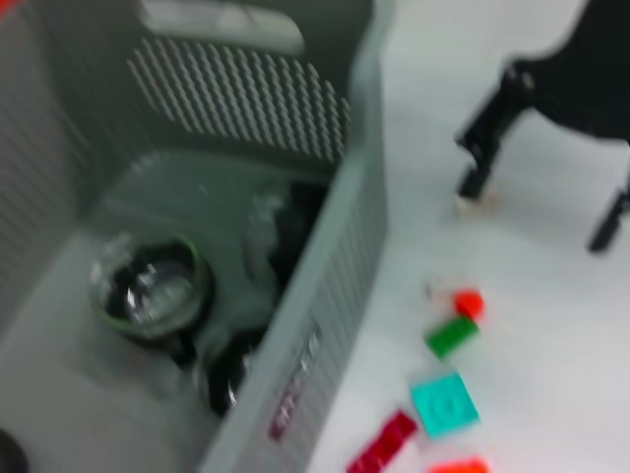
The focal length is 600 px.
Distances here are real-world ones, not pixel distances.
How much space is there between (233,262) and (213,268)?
0.016 m

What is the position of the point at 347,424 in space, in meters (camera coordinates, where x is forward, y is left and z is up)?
(0.370, -0.024, -0.113)

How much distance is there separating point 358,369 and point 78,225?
246mm

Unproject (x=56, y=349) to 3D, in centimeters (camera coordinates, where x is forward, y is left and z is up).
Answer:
(42.5, 17.7, -7.6)

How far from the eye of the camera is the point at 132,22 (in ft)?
1.273

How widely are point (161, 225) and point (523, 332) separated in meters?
0.271

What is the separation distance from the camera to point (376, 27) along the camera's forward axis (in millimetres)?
263

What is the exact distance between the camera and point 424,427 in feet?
1.181

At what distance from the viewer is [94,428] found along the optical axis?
1.289 feet

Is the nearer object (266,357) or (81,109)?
(266,357)

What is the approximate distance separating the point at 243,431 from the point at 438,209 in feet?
0.855

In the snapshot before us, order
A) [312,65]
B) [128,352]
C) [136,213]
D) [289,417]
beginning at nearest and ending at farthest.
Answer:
[289,417] < [312,65] < [128,352] < [136,213]

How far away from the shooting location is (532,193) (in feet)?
1.405

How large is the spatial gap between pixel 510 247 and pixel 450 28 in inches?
8.65

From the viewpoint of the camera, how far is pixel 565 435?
1.137 feet

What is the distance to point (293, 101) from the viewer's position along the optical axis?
396 mm

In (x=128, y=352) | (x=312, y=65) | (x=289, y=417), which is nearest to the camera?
(x=289, y=417)

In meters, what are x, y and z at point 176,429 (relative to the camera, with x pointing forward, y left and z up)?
(0.383, 0.084, -0.120)

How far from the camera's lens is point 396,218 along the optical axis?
43.7 cm

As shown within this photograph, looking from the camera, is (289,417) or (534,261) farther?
(534,261)

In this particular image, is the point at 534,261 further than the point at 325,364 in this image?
Yes

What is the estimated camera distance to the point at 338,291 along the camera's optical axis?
12.34 inches

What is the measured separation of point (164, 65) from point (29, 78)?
87 millimetres
